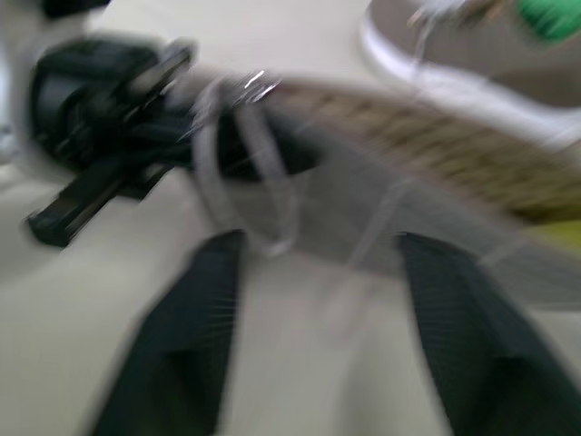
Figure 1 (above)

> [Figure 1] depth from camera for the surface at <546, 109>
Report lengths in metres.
0.318 m
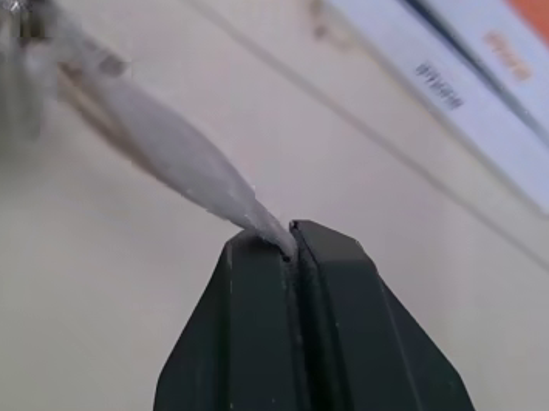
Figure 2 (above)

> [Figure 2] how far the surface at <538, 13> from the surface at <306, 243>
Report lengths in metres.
0.299 m
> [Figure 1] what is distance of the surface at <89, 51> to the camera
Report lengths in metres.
0.132 m
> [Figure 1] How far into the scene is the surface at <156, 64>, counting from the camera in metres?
0.147 m
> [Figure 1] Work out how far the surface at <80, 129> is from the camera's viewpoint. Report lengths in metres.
0.131 m
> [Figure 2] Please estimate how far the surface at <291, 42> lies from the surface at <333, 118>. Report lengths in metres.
0.045 m
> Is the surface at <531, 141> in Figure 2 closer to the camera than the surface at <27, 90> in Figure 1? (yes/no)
No
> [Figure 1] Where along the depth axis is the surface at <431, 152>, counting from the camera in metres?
0.146 m
